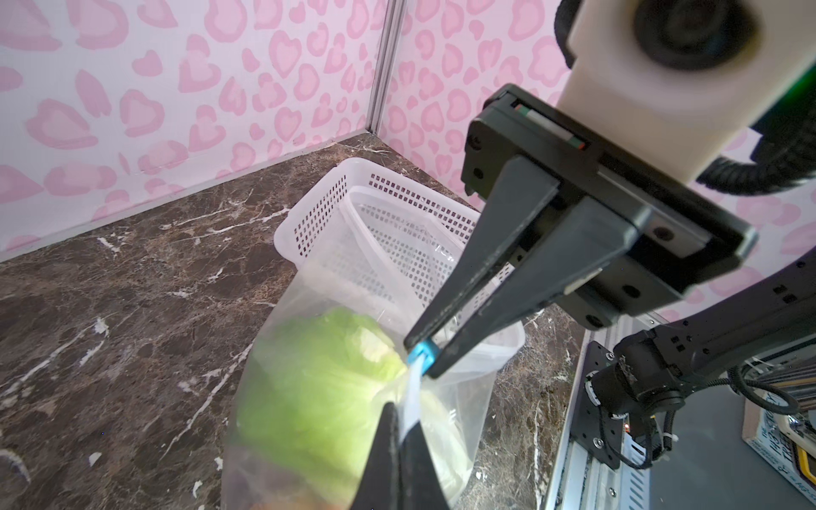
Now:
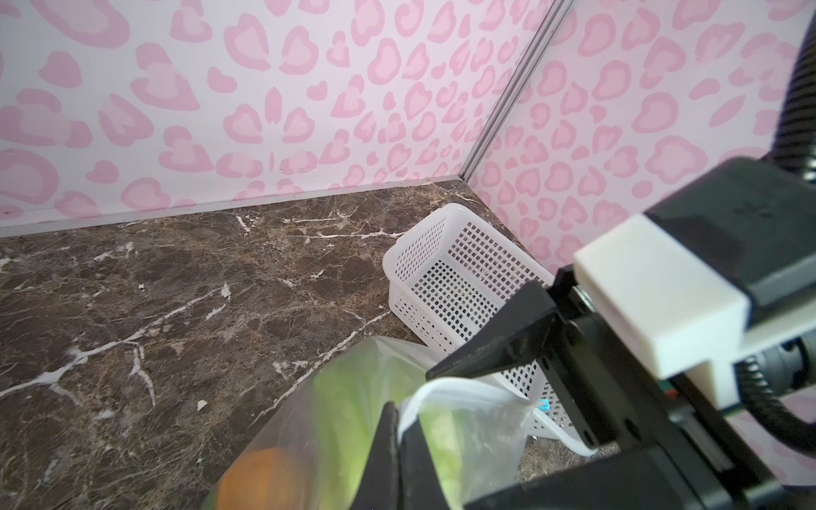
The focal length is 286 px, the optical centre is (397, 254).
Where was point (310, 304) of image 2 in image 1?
[212, 308]
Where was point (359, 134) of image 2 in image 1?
[227, 107]
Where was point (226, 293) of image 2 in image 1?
[102, 329]
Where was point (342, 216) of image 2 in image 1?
[236, 203]
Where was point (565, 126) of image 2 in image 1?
[450, 49]
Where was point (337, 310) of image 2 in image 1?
[246, 305]
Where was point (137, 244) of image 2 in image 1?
out of view
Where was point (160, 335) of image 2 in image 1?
[20, 402]
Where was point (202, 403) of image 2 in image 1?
[94, 456]
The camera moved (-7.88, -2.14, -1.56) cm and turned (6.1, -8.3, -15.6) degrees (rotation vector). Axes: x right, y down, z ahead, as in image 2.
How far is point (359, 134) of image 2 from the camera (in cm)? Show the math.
Same point in image 1: (227, 107)
Lens distortion: small, but non-square pixels can throw off triangulation
Depth by eye ≈ 59.7 cm
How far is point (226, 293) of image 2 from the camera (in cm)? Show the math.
Same point in image 1: (102, 329)
Lens distortion: small
Without the rotation = (102, 329) rotated by (-6.1, 8.3, 15.6) degrees = (161, 281)
Disparity in x = 161 - 226 = -65 px
Pixels from centre = 161 - 397 = -236 px
Depth = (focal length × move right - pixels from centre × move ahead) / disparity = (286 × (-7.88) - (-236) × (-1.56)) / (-65) = (-2253.68 - 368.16) / (-65) = -2621.84 / (-65) = 40.3 cm
